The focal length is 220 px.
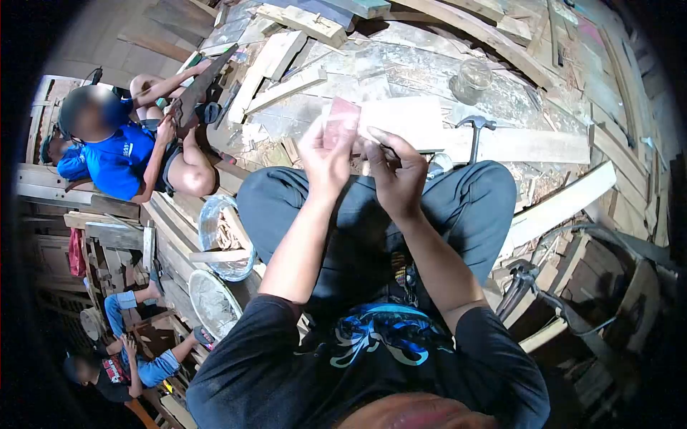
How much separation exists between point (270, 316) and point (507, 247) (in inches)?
26.72

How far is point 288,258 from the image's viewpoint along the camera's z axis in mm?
323

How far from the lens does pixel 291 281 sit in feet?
1.070

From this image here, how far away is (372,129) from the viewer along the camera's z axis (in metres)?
0.262

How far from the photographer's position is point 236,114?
813 mm

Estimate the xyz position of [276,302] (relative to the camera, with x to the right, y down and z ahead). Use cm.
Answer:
(-12.2, 15.0, 32.1)

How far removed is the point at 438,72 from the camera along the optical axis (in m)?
0.597

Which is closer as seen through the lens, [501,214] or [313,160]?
[313,160]

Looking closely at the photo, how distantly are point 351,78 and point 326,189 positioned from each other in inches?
23.79

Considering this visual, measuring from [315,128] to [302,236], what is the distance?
6.08 inches

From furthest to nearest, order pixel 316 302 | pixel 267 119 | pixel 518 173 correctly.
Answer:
pixel 267 119
pixel 518 173
pixel 316 302

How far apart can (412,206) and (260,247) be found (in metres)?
0.289

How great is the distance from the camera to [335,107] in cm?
25.0

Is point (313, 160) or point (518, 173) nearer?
point (313, 160)

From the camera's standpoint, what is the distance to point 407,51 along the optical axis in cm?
62.4

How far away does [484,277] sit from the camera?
398 mm

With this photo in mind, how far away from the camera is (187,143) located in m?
0.730

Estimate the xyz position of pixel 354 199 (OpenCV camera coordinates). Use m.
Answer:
(0.008, -0.023, 0.472)

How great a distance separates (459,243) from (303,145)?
337 millimetres

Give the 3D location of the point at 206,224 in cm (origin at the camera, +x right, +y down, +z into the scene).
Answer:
(-45.9, 4.5, 58.7)

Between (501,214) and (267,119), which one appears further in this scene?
(267,119)

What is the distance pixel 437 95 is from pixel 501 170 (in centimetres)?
38.2

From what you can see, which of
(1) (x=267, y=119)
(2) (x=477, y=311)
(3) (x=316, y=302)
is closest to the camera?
(2) (x=477, y=311)
